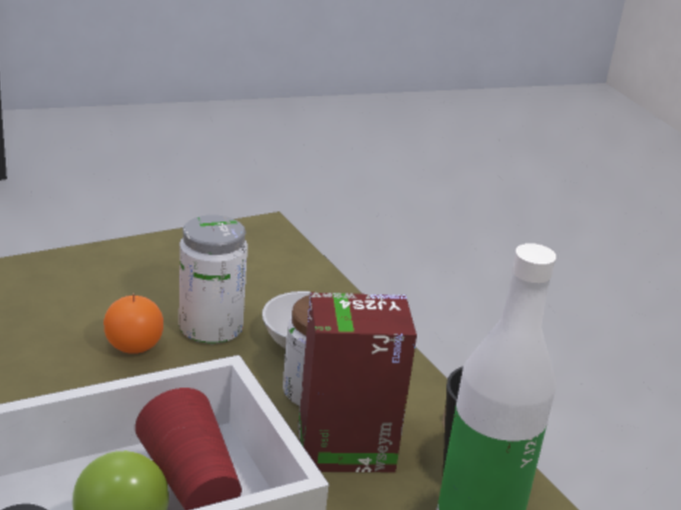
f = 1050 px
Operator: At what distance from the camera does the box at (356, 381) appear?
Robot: Approximately 96.0 cm.
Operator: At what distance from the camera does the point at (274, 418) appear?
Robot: Approximately 95.7 cm.
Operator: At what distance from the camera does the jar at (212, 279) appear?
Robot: Approximately 113.2 cm.
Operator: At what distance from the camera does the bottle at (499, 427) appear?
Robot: Approximately 83.6 cm.
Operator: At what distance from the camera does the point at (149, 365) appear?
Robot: Approximately 113.6 cm.
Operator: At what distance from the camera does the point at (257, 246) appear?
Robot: Approximately 138.4 cm.
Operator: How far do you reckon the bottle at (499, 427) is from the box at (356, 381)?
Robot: Around 16.8 cm, point to point.
